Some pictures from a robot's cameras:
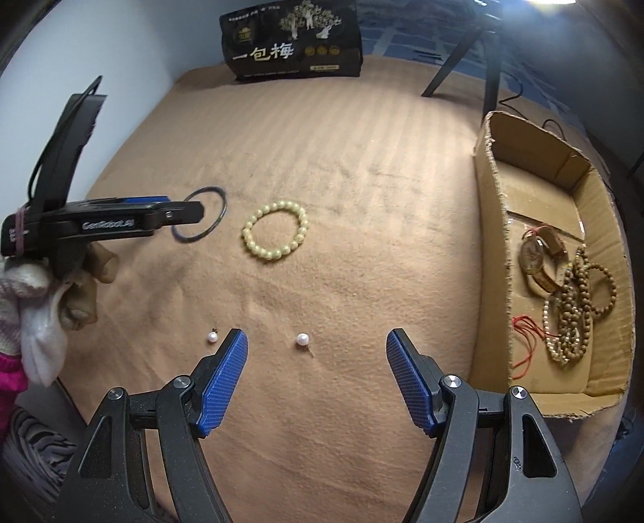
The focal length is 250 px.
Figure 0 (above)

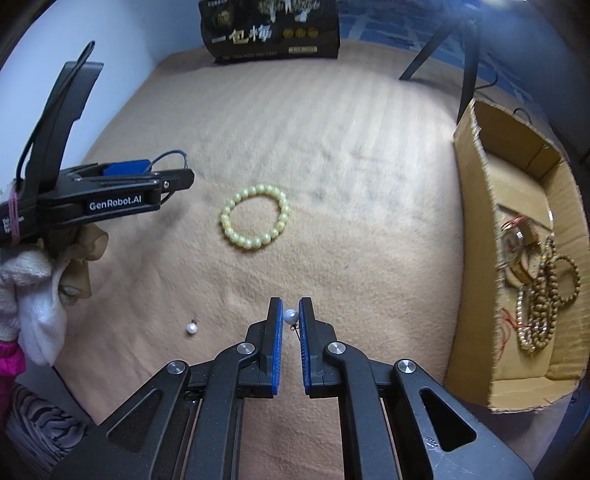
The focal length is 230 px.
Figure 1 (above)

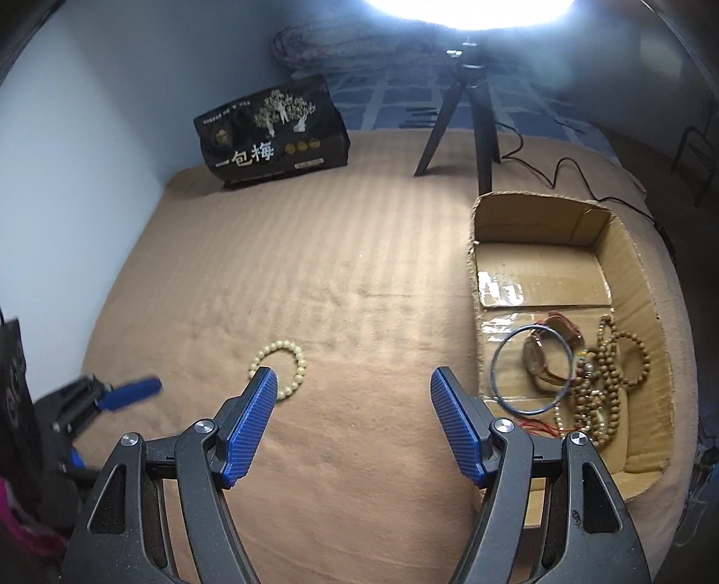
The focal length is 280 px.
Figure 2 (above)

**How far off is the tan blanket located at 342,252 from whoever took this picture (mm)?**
304 millimetres

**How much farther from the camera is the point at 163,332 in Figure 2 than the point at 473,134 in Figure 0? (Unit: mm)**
78 millimetres

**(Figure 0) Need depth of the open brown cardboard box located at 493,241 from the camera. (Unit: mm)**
144 millimetres

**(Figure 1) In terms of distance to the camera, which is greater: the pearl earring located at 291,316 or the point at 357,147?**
the point at 357,147

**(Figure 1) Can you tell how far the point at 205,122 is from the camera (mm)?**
251 millimetres

